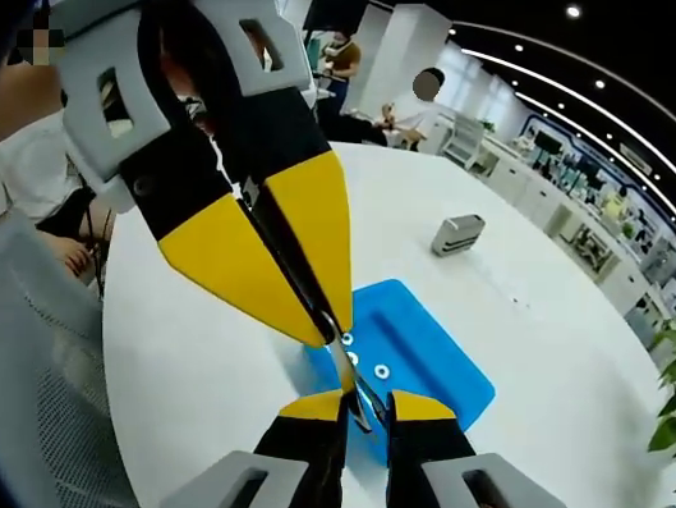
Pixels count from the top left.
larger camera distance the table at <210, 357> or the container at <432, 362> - The container.
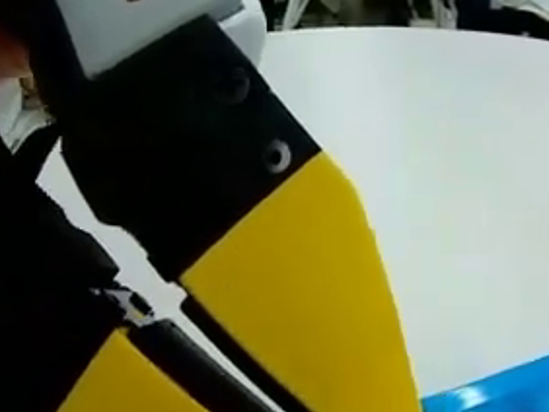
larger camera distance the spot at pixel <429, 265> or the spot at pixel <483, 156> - The spot at pixel <483, 156>.
